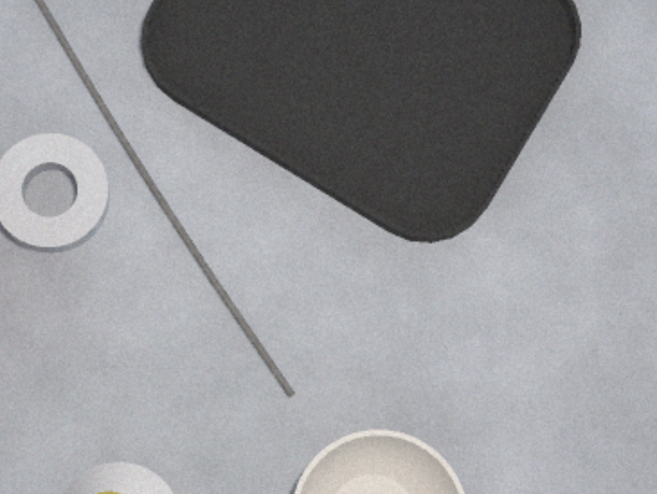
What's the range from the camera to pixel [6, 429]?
Around 32.0 inches
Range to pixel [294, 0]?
Around 34.3 inches
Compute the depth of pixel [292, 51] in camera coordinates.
Around 34.1 inches
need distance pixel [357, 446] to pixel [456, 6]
Around 10.7 inches
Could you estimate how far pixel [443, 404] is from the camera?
Around 33.1 inches
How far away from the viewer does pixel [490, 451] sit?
Around 33.0 inches
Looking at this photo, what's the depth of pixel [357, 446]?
Around 31.8 inches
